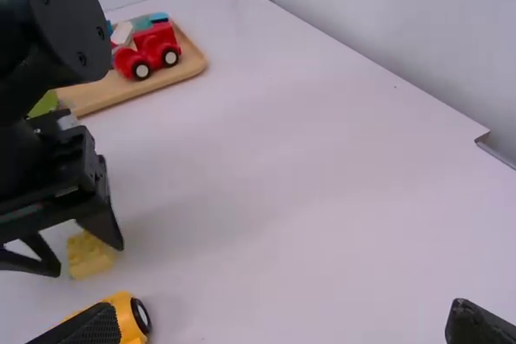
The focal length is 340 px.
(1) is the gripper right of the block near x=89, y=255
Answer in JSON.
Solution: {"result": true}
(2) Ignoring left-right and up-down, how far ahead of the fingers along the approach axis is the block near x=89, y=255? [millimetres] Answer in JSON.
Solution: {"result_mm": 159}
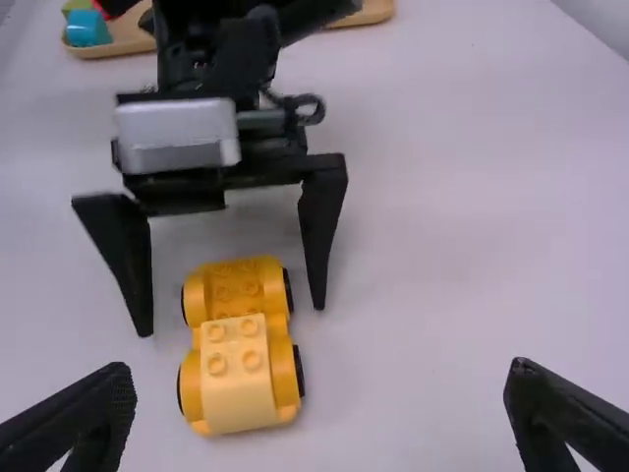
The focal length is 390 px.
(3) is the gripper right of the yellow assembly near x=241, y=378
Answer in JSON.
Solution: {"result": true}
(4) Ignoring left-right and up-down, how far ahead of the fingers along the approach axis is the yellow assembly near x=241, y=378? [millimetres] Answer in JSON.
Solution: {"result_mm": 58}
